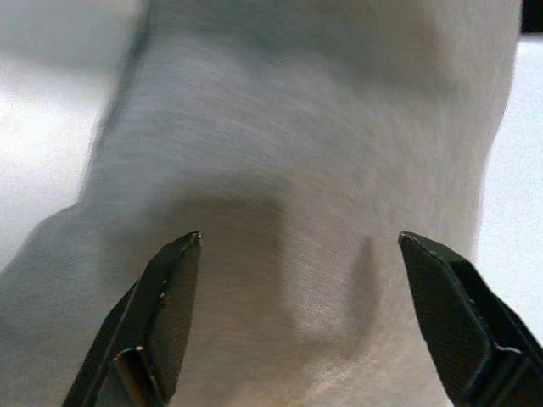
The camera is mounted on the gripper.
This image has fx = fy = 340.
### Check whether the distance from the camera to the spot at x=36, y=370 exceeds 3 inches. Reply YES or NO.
YES.

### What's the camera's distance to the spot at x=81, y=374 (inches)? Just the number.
2.7

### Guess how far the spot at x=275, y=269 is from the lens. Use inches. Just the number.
5.0

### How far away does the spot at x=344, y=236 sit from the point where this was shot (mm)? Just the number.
143

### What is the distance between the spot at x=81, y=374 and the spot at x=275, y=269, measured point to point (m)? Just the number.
0.071

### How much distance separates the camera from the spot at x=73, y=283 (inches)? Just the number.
4.6

